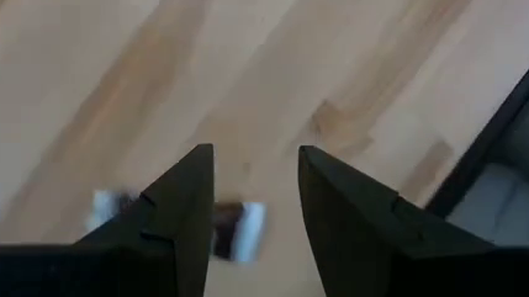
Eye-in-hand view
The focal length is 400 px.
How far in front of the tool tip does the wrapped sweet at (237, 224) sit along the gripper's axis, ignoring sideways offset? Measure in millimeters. approx. 57 mm
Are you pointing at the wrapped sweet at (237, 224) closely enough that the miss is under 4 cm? no
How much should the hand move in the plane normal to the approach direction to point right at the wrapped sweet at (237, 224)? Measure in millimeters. left by 3 mm, down by 66 mm
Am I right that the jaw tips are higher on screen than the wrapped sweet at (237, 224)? yes
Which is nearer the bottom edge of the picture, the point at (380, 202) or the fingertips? the point at (380, 202)
